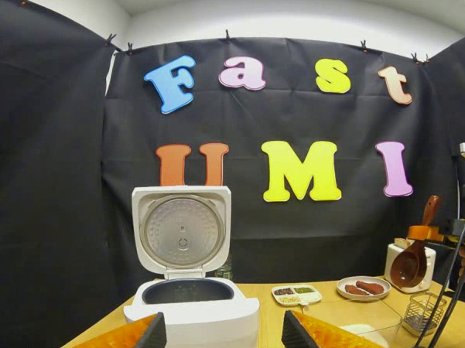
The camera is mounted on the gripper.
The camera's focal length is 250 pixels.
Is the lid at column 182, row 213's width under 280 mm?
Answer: yes
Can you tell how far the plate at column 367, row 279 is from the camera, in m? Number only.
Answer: 0.769
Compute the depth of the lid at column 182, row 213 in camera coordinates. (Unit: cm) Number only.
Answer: 54.0
